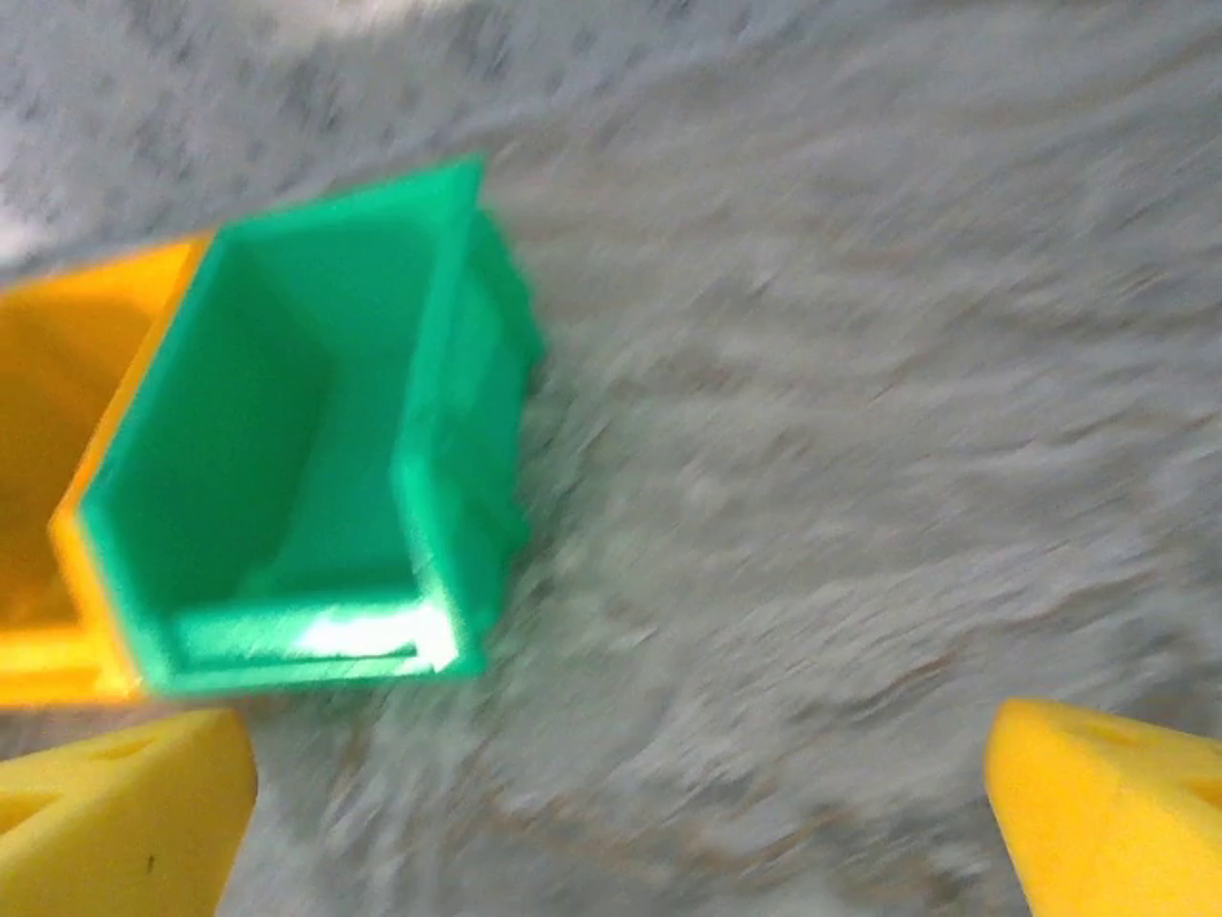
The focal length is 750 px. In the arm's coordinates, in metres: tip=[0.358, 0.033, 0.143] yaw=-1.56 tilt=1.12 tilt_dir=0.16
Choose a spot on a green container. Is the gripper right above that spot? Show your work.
Green container: at (302, 516)
Spot straight below the gripper: (773, 882)
Offset right in the image ≈ -0.170 m
Offset up in the image ≈ 0.140 m
Image right, in the arm's axes = (cos(yaw), sin(yaw)) = (cos(-1.56), sin(-1.56)) = (0.011, -1.000)
Image up, in the arm's axes = (-sin(yaw), cos(yaw)) = (1.000, 0.011)
Move = offset right * image right + offset up * image up = -0.170 * (0.011, -1.000) + 0.140 * (1.000, 0.011) = (0.138, 0.172) m
Goal = tip + move = (0.358, 0.033) + (0.138, 0.172) = (0.496, 0.205) m
Length of the move = sqrt(0.138^2 + 0.172^2) = 0.221 m
Lined up (within 0.02 m)? 0.221 >= 0.02, so no
